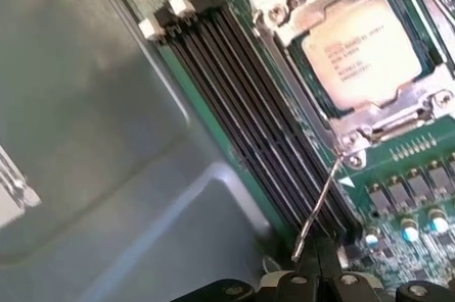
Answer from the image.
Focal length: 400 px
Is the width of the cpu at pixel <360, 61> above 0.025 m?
yes
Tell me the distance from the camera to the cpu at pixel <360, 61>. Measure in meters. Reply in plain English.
The depth is 0.177 m.
